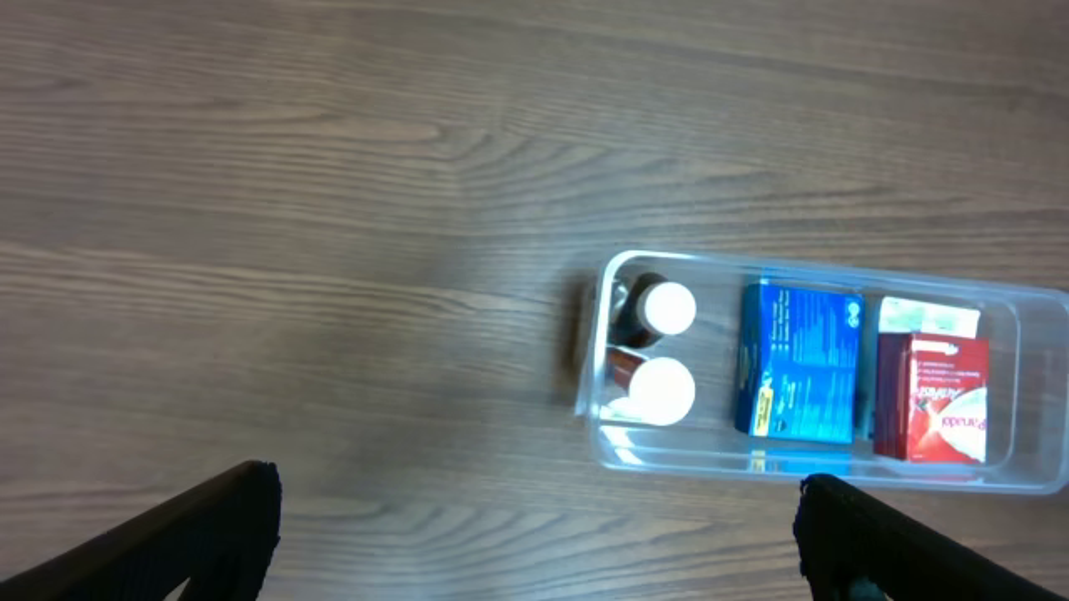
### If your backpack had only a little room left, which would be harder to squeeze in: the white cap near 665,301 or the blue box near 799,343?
The blue box.

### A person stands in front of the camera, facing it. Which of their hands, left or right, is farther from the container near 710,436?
Right.

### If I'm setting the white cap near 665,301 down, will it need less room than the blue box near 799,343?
Yes.

